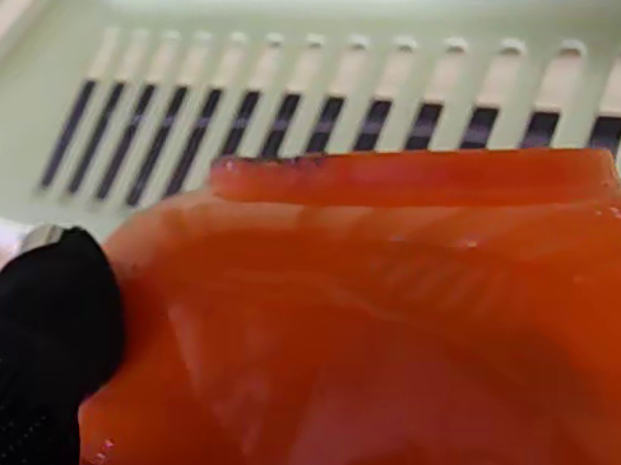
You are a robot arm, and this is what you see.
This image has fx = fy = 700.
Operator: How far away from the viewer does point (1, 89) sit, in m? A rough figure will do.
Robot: It's roughly 0.37m from the lens.
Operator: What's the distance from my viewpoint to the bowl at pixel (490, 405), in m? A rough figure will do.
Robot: Close to 0.10m.
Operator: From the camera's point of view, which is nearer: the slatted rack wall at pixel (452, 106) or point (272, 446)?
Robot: Point (272, 446) is closer to the camera.
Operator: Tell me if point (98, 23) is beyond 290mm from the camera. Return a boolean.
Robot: True
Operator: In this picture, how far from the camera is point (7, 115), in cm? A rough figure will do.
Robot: Approximately 37cm.
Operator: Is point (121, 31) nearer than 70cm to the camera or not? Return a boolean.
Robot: True
